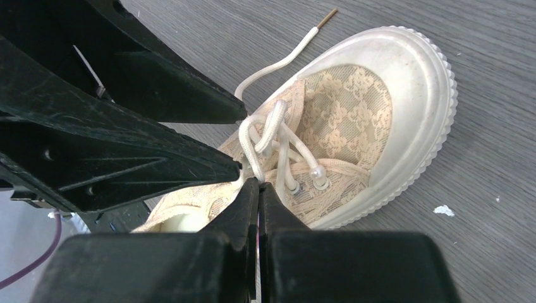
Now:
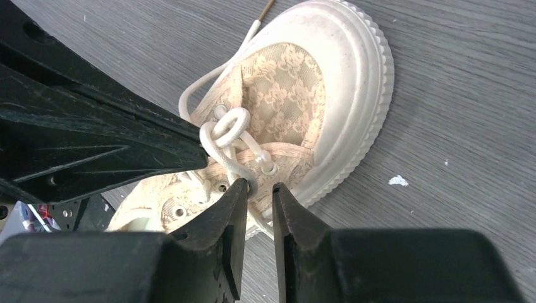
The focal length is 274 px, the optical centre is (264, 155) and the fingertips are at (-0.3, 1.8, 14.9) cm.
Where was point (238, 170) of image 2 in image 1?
[289, 180]
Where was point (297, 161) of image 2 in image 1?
[352, 180]
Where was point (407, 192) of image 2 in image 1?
[452, 223]
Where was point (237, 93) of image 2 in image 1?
[298, 106]
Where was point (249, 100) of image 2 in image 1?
[305, 113]
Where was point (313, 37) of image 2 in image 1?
[386, 64]
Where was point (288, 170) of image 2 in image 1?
[341, 187]
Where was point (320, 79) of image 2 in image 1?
[388, 104]
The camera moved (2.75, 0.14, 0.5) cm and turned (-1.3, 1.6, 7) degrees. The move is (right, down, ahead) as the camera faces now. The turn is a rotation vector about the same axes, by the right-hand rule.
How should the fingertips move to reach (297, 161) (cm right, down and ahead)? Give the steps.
In image 1: (352, 180)
Lens distortion: small
With the camera's turn undone = (352, 180) rotated by (1.3, -1.6, -7) degrees = (346, 163)
Shift in x = 346 − 297 = 49 px
Pixels from centre = 346 − 264 = 82 px
Depth = (focal length × move right − pixels from centre × move ahead) / shift = (274 × 2.75 − 82 × 0.5) / 49 = (753.5 − 41) / 49 = 712.5 / 49 = 14.5 cm
Right of the camera = (x − centre x) × depth / focal length = (297 − 264) × 14.5 / 274 = 1.7 cm
Down from the camera = (y − centre y) × depth / focal length = (161 − 155) × 14.5 / 274 = 0.3 cm
Offset = (right, down, depth) − fingertips = (1.7, 0.3, 14.5) − (-0.3, 1.8, 14.9) = (2.0, -1.5, -0.4) cm
Between the fingers? maybe
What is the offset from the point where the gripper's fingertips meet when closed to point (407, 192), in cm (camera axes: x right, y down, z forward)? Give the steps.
In image 1: (452, 223)
Lens distortion: small
With the camera's turn undone = (452, 223) rotated by (1.3, -1.6, -7) degrees = (446, 193)
Shift in x = 446 − 407 = 39 px
Pixels from centre = 446 − 264 = 182 px
Depth = (focal length × move right − pixels from centre × move ahead) / shift = (274 × 2.75 − 182 × 0.5) / 39 = (753.5 − 91) / 39 = 662.5 / 39 = 17.0 cm
Right of the camera = (x − centre x) × depth / focal length = (407 − 264) × 17.0 / 274 = 8.9 cm
Down from the camera = (y − centre y) × depth / focal length = (192 − 155) × 17.0 / 274 = 2.3 cm
Offset = (right, down, depth) − fingertips = (8.9, 2.3, 17.0) − (-0.3, 1.8, 14.9) = (9.2, 0.5, 2.1) cm
Between the fingers? no
